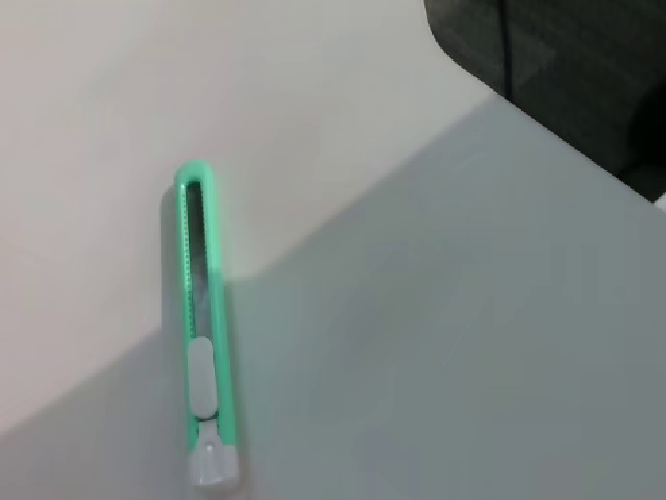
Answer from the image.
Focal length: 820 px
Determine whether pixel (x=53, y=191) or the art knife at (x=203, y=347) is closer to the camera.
Should be the art knife at (x=203, y=347).
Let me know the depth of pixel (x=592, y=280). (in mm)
It's 268 mm away.
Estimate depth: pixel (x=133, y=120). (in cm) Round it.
Looks like 34 cm.
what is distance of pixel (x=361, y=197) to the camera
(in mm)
300 mm, roughly.
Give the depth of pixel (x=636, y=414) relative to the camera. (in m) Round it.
Its depth is about 0.25 m.
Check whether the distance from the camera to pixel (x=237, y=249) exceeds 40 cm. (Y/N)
N
